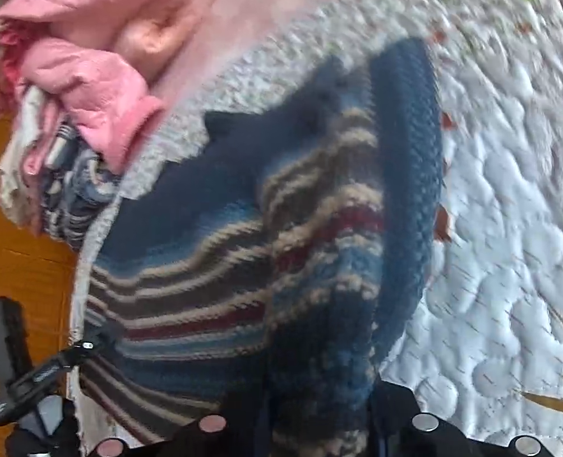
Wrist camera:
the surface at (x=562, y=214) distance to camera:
100 mm
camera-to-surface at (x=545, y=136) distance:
111 mm
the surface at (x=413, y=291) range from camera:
118 mm
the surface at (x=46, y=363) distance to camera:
229 mm
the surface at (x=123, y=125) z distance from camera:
522 mm
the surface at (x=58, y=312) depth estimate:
1565 mm
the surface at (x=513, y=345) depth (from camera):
101 mm
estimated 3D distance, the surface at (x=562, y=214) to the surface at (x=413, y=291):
69 mm
